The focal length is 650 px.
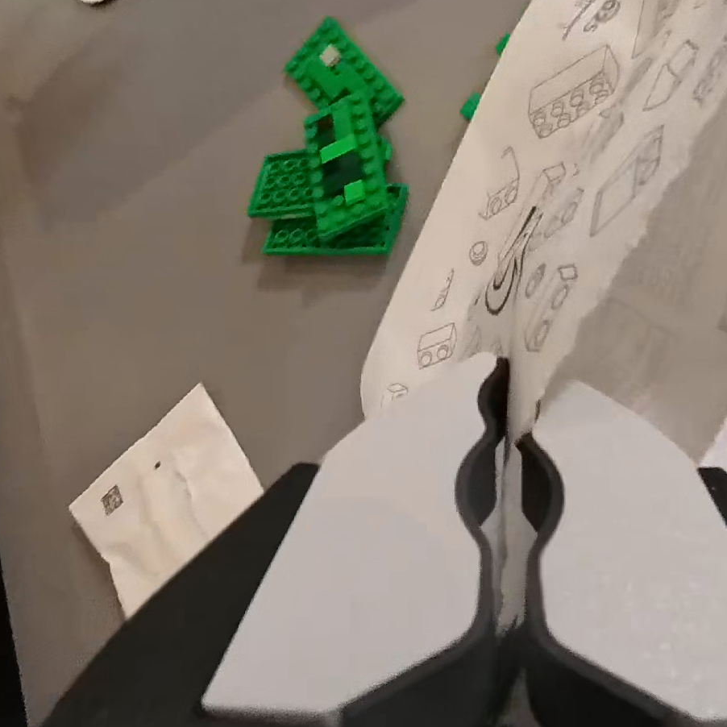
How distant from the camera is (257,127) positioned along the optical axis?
0.339 m

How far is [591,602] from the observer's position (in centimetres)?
6.9

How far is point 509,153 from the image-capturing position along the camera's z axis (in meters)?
0.172

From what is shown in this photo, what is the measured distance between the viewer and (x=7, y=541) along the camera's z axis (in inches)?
14.80

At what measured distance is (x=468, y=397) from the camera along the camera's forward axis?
10.9cm

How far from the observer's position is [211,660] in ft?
0.234

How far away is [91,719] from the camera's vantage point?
68mm

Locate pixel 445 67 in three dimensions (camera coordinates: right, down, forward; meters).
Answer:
(0.039, -0.125, 0.285)

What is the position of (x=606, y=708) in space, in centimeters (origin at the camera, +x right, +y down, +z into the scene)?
(2.6, 3.6, 6.1)

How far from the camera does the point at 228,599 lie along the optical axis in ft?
0.258

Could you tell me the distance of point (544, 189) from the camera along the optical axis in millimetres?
155

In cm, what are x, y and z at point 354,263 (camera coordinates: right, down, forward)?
(0.1, -4.2, 29.0)
